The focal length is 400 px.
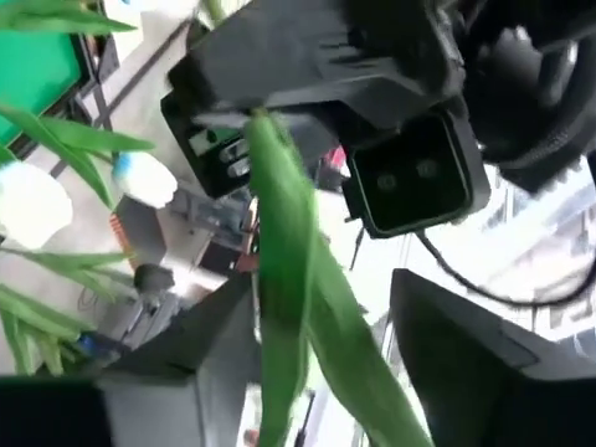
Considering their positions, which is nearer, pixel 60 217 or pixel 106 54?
pixel 60 217

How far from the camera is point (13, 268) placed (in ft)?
6.487

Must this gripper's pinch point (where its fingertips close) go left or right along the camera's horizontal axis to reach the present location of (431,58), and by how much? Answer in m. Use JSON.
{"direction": "right", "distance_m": 0.037}

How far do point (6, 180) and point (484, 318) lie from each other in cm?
20.4

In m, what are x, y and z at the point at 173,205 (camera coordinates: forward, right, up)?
(3.737, -1.179, 0.170)

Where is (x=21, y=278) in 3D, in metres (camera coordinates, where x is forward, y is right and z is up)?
(2.083, -1.493, -0.299)

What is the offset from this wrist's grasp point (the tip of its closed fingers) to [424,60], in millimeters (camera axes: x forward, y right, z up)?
(18, 35, 69)

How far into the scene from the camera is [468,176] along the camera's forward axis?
0.522ft

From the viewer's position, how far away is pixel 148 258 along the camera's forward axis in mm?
3698

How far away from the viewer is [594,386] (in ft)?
0.158

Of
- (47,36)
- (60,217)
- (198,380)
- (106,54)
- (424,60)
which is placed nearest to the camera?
(198,380)

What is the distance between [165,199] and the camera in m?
0.312

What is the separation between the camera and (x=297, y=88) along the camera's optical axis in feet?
0.358

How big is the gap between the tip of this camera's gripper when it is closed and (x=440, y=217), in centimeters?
8.5

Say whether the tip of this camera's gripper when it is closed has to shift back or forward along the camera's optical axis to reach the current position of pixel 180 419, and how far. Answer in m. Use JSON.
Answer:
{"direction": "back", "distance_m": 0.056}

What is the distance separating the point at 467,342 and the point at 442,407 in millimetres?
18

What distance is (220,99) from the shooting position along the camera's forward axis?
9.8cm

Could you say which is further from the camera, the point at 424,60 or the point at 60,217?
the point at 60,217

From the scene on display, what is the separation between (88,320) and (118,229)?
791 mm

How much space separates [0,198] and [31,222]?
0.017m

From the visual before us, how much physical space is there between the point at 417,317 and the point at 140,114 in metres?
2.867

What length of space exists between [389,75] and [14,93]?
1.958ft

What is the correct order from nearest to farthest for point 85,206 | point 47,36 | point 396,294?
1. point 396,294
2. point 47,36
3. point 85,206

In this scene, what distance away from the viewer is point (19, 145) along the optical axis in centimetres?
56.8

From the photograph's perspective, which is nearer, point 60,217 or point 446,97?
point 446,97

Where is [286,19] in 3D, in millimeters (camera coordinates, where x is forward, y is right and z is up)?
(108, -3, 55)

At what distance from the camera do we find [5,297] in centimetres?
36.1
